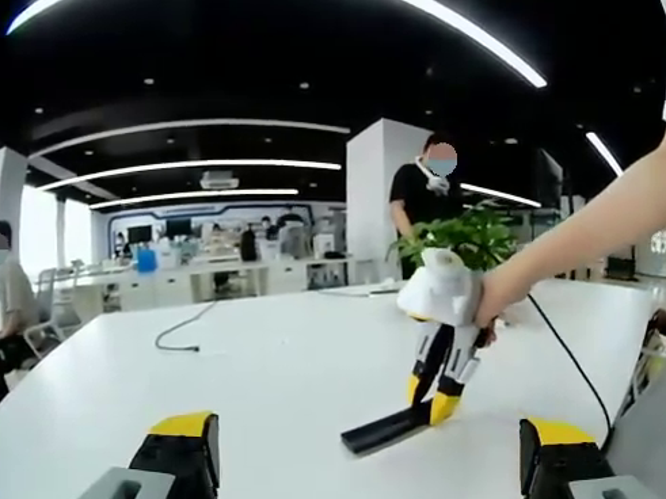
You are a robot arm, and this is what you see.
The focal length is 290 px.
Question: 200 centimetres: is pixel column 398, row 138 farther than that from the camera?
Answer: Yes

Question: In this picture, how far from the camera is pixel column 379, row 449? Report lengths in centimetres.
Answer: I'd say 25.8 centimetres.

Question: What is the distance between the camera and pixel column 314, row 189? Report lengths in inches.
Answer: Around 214.0 inches.

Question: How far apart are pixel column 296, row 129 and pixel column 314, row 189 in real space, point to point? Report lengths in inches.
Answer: They're about 69.1 inches apart.

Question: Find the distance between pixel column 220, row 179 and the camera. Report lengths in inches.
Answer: It's roughly 201.0 inches from the lens.

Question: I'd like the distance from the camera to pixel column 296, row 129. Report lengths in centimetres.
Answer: It's about 376.8 centimetres away.

